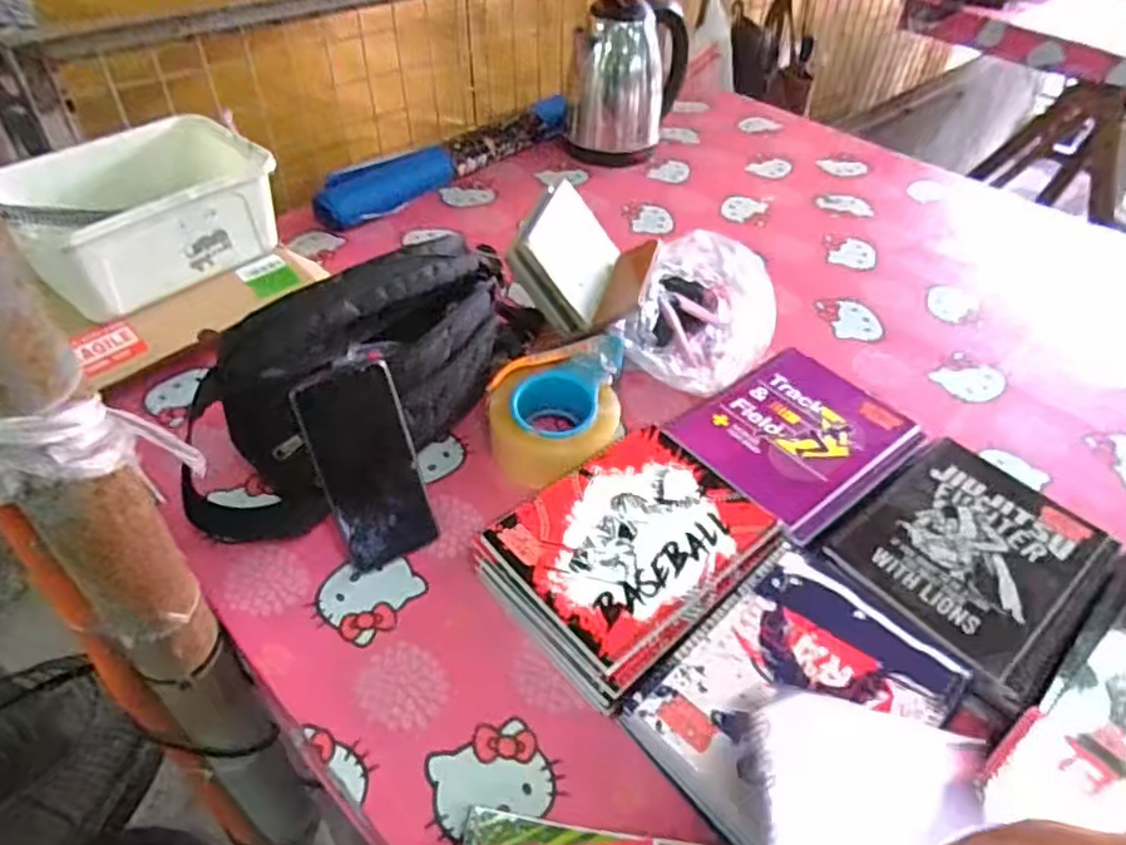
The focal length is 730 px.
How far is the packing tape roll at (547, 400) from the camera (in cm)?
70.7
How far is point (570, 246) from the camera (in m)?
0.764
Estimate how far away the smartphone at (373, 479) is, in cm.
58.9
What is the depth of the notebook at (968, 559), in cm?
59.2
